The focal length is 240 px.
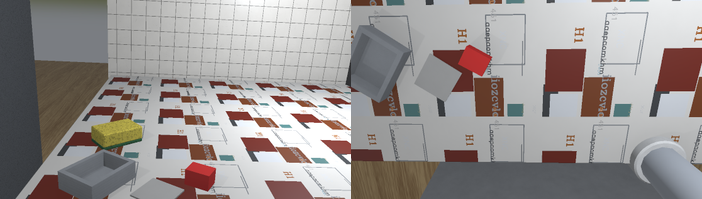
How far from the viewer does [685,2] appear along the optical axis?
1.230ft

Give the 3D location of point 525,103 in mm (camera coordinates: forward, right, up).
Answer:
(412, -4, -6)

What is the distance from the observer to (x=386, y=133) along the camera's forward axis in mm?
418

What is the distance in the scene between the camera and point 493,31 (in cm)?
37.3

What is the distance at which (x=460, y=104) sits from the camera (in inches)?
16.04

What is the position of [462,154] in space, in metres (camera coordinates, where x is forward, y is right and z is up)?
(0.438, -0.123, -0.104)

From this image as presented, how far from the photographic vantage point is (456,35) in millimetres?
372

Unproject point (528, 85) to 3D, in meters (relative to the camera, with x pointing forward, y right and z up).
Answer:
(0.403, 0.001, 0.023)

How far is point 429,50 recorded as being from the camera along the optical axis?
1.237 feet

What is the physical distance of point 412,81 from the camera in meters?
0.391

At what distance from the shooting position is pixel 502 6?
0.363 meters

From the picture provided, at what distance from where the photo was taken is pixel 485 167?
3.352 feet
